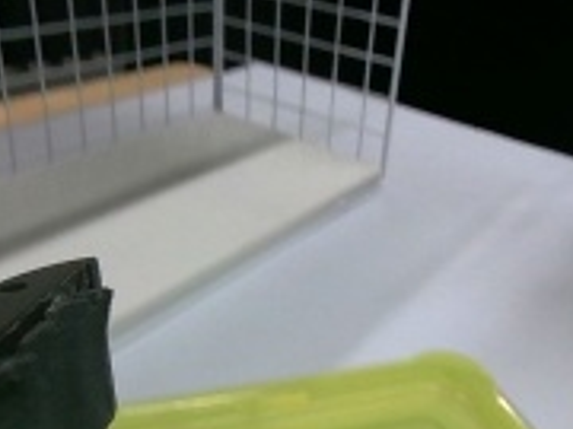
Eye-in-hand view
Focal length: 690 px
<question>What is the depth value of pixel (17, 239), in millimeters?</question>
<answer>It's roughly 372 millimeters from the lens.</answer>
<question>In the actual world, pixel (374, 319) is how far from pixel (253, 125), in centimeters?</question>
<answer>My estimate is 24.4 centimeters.</answer>
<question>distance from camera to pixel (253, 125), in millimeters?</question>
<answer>It's roughly 552 millimeters from the lens.</answer>
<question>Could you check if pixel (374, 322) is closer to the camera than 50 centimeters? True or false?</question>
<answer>True</answer>
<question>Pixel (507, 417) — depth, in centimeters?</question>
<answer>27.7 centimeters from the camera.</answer>
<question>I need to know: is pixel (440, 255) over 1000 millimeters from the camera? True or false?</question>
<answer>False</answer>
